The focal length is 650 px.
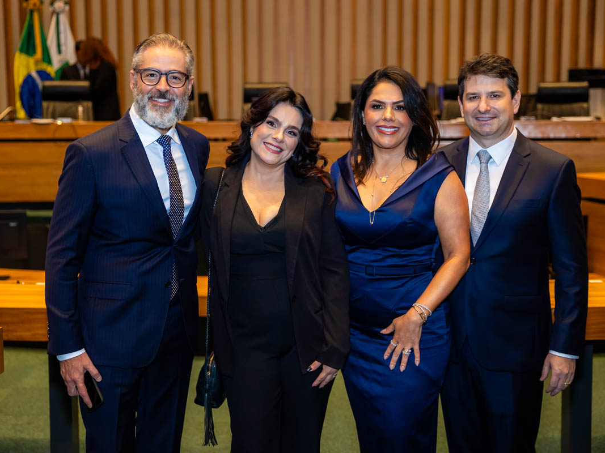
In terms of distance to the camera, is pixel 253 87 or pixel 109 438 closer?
pixel 109 438

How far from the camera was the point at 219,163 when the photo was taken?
223 inches

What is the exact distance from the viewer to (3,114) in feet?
18.9

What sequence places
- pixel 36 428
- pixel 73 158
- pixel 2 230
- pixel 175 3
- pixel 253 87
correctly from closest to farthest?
pixel 73 158
pixel 36 428
pixel 2 230
pixel 253 87
pixel 175 3

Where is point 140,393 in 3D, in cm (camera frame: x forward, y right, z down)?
(200, -50, 52)

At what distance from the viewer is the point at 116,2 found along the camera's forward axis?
28.2 feet

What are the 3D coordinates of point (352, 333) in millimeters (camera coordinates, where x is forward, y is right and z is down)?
(2051, 160, 339)

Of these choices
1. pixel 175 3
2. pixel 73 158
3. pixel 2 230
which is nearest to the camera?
pixel 73 158

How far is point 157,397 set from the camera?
2.00 metres

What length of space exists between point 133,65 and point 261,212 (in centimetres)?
60

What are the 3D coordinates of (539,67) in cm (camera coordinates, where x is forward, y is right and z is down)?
(888, 325, -219)

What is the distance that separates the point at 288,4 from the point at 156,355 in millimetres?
7541

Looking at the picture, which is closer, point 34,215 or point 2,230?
point 2,230

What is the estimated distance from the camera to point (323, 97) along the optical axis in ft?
29.0

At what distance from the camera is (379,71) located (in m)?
1.98

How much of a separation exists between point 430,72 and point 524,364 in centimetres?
737

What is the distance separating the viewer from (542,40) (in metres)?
8.84

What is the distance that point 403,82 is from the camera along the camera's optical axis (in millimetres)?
1958

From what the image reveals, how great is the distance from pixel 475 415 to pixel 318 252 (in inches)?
29.0

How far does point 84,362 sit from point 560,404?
2.74m

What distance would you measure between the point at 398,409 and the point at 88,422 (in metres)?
0.93

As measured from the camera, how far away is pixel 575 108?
6.61 metres

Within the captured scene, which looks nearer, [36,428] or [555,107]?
[36,428]
